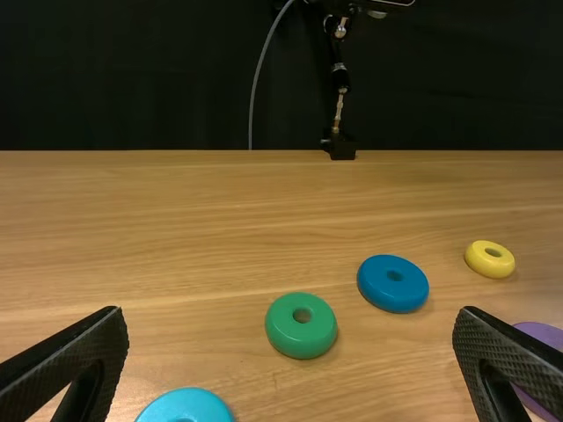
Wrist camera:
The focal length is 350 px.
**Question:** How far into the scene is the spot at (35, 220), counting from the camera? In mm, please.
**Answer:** 379

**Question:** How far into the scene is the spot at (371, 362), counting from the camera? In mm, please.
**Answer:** 264

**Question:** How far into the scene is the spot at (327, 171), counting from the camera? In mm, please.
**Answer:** 566

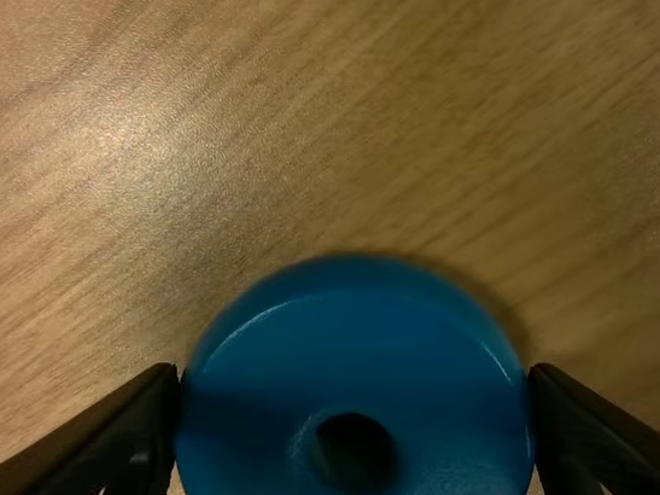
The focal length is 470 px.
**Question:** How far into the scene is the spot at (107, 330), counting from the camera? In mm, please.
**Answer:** 102

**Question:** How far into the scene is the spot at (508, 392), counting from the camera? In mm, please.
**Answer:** 78

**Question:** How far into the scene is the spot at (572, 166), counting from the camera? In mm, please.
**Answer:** 90

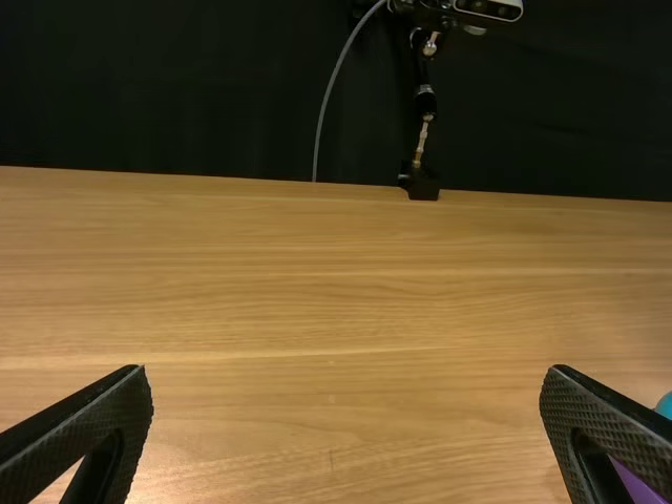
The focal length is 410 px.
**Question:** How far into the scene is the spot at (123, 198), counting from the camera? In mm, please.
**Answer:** 494

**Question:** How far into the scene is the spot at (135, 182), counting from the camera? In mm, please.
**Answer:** 537

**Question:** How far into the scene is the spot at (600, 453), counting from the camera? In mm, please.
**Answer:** 66

